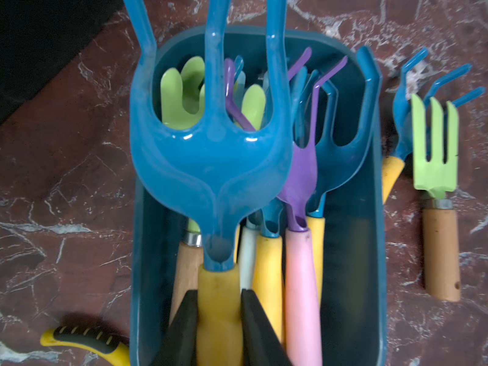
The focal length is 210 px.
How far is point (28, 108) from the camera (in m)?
0.191
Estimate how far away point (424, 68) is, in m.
0.224
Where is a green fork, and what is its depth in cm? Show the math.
Location: (434, 173)
Edges: (434, 98), (440, 299)
Span in the image = sqrt((440 - 434)^2 + (299 - 98)^2) = 201 px
Actual span ≈ 18.3 cm
Distance = focal length * actual span / span in the image = 210 * 18.3 / 201 = 19.1 cm
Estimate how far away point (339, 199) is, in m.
0.171
